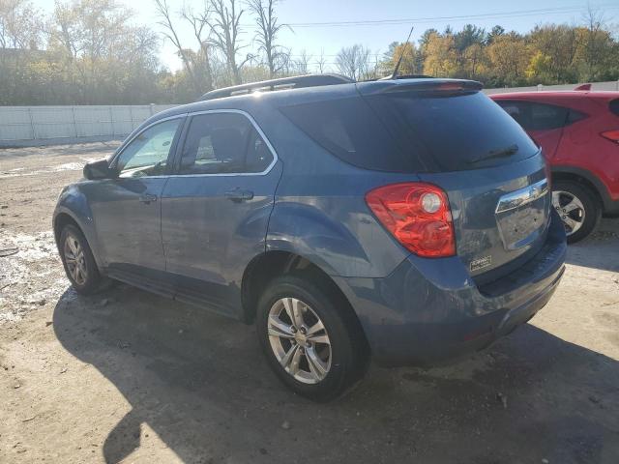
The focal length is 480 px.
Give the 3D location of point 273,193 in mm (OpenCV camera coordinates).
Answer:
(-212, -224, 2793)

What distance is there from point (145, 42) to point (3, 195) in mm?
45307

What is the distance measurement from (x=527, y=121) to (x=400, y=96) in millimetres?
4041

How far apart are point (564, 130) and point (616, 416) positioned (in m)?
3.86

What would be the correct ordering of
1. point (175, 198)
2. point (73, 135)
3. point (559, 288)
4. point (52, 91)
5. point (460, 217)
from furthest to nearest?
point (52, 91)
point (73, 135)
point (559, 288)
point (175, 198)
point (460, 217)

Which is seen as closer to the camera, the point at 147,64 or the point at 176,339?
the point at 176,339

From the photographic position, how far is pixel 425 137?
2500mm

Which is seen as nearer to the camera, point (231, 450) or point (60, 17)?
point (231, 450)

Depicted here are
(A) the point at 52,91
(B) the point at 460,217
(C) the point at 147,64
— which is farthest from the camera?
(C) the point at 147,64

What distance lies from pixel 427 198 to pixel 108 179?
3.00 metres

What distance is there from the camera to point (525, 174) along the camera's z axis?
9.10 ft

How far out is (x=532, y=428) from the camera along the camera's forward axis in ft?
8.48

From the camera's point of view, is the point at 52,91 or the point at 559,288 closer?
the point at 559,288

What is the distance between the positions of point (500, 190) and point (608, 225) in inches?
183

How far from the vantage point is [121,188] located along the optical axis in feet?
13.2

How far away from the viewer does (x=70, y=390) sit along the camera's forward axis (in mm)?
3219

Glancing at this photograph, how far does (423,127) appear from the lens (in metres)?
2.55

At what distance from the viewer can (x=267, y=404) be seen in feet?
9.66

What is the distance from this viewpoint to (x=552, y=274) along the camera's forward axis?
9.27 feet

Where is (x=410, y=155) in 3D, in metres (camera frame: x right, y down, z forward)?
(0.51, -0.39, 2.41)

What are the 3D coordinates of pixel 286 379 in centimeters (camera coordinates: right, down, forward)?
(-14, 93, 300)

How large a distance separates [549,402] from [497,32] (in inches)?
2904

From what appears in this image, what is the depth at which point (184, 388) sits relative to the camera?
316 cm
